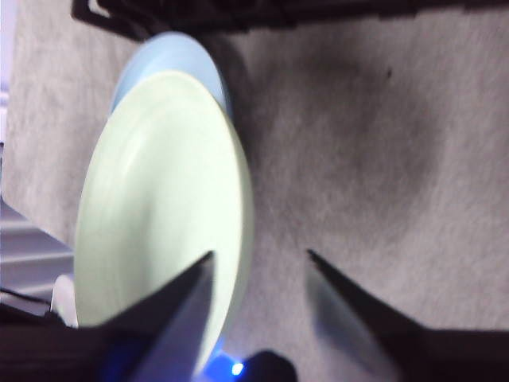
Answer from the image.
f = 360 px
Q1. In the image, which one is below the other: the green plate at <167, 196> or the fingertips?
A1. The fingertips

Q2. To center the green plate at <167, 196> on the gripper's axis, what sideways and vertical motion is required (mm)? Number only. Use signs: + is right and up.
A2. -71, -31

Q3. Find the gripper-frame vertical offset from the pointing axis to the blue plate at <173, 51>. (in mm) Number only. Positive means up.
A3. +71

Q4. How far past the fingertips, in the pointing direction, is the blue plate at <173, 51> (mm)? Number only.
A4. 280

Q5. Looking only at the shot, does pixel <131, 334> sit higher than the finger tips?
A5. No

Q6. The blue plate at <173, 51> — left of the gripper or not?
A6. Yes

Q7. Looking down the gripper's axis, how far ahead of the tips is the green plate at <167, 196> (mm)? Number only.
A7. 137

